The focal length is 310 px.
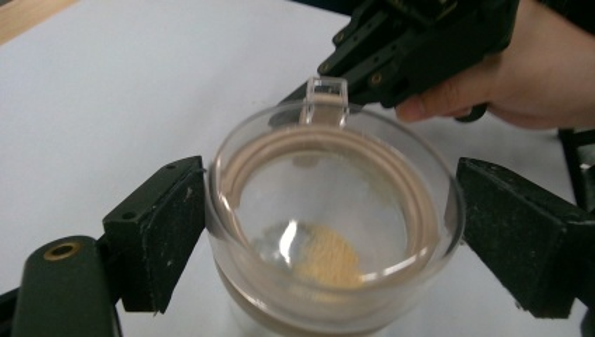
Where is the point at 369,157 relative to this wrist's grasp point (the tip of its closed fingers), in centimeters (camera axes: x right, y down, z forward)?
(1.7, -1.1, -0.1)

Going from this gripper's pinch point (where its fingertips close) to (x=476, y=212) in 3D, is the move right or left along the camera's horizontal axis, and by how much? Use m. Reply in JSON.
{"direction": "right", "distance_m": 0.044}

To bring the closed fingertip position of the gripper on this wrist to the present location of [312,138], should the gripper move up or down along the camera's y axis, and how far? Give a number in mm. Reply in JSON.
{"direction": "up", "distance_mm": 19}

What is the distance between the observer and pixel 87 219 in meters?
0.189

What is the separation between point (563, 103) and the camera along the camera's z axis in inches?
6.52

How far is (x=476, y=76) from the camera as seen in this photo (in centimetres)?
15.8

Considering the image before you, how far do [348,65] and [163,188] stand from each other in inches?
5.17

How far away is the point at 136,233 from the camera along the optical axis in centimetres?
6.5

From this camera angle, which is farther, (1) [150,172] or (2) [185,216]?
(1) [150,172]

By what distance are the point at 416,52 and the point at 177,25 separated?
27.5 cm

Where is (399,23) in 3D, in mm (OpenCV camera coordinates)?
(54, -78, 162)

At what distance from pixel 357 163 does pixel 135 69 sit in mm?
246

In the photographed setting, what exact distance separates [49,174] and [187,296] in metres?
0.131

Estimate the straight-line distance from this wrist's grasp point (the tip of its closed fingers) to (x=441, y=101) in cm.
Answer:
9.9

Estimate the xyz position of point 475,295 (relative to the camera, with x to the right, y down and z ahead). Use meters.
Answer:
(0.111, 0.079, 0.189)

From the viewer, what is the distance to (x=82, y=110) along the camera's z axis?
0.241 meters

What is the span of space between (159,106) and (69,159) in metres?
0.076

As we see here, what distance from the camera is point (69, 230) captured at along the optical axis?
0.184m

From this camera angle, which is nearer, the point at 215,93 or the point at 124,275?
the point at 124,275

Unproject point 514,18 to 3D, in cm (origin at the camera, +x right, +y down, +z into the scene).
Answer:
(9.5, -6.6, 13.2)

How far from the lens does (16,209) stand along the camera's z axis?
18.8cm

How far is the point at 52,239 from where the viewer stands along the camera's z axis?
0.592ft

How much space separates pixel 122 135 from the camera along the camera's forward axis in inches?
9.07

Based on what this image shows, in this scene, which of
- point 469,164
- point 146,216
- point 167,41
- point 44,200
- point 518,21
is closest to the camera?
point 146,216

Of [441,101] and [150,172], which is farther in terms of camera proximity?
[150,172]

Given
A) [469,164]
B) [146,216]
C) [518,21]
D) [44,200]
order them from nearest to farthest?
1. [146,216]
2. [469,164]
3. [518,21]
4. [44,200]

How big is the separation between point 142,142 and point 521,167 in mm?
306
